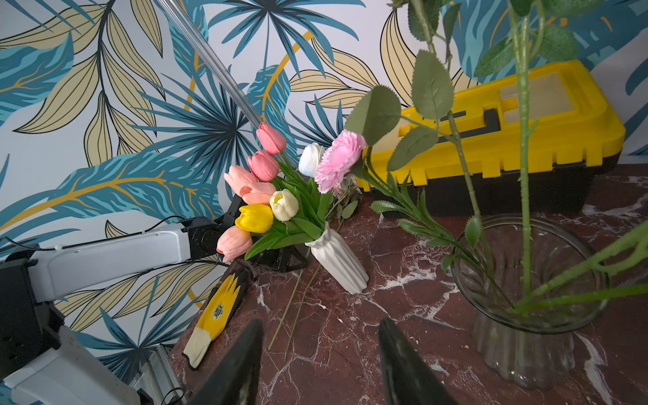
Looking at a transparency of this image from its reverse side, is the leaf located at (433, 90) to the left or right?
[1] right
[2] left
2
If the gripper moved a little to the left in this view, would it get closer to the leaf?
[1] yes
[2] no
2
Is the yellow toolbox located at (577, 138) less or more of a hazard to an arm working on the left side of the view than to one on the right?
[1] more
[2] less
2
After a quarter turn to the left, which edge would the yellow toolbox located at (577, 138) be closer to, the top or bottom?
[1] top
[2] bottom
1
